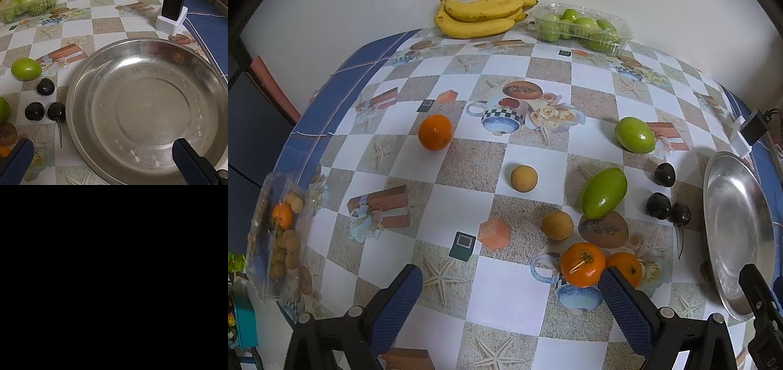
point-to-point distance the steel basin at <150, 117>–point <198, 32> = 258 millimeters
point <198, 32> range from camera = 330 millimeters
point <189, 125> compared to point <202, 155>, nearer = Point <202, 155>
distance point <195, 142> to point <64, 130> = 179 millimeters
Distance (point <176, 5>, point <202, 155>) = 268 millimeters
